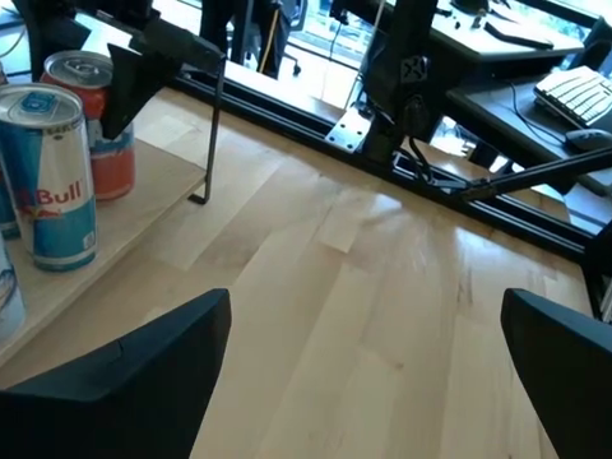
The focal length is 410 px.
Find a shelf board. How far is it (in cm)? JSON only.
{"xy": [168, 176], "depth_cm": 44.5}
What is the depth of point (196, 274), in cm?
41.7
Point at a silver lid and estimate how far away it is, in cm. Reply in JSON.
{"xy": [37, 106], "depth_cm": 25.2}
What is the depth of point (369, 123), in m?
0.719
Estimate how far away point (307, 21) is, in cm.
290.9
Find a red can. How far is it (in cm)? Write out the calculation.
Position in the image: (78, 69)
Endpoints: (66, 51), (130, 188)
Apparent size = √((130 - 66)² + (188 - 51)²) = 151 px
Physical size ≈ 12.3 cm
Depth = focal length × physical size / apparent size = 410 × 12.3 / 151 = 33.4 cm
